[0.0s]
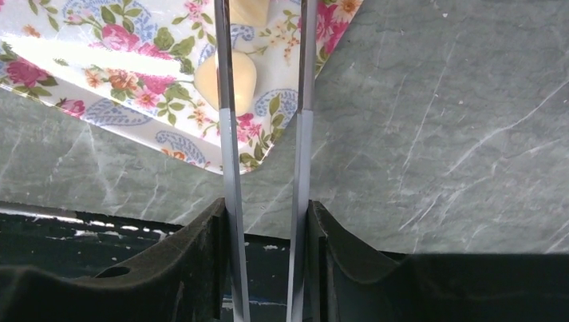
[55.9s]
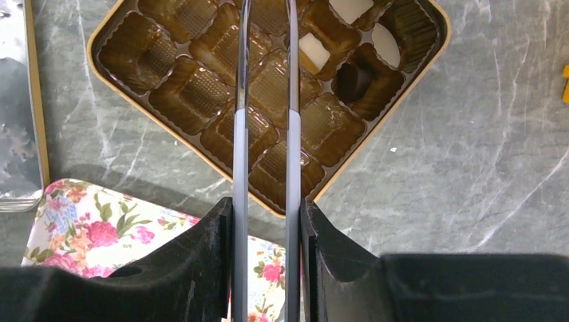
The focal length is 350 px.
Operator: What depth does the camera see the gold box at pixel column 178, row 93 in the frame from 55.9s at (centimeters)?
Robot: 27.2 cm
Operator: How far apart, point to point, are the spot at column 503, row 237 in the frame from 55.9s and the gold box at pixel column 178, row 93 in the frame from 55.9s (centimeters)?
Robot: 32.6 cm
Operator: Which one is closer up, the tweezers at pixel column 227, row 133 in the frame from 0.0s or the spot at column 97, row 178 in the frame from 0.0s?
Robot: The tweezers at pixel column 227, row 133 in the frame from 0.0s
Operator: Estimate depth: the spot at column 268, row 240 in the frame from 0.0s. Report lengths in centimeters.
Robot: 26.3 cm
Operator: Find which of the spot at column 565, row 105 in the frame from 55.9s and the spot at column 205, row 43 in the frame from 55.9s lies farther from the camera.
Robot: The spot at column 565, row 105 in the frame from 55.9s
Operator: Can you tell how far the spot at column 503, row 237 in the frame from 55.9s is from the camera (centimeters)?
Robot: 33.2 cm
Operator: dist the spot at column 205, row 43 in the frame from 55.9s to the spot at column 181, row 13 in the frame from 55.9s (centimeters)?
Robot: 2.5 cm
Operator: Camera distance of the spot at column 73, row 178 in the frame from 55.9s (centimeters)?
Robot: 28.2 cm
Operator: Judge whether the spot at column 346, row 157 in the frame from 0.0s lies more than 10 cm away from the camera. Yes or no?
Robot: Yes
